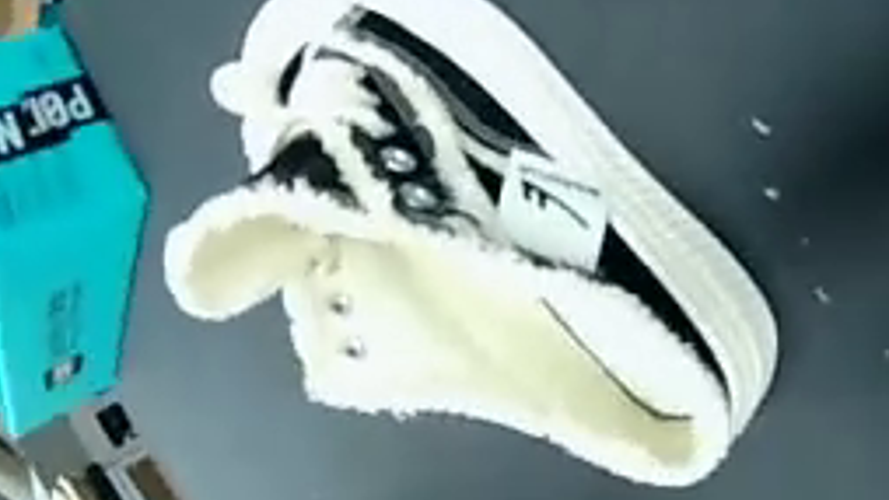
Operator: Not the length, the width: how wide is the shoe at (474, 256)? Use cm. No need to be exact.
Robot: about 13 cm
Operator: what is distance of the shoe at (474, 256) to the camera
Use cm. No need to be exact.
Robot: about 20 cm
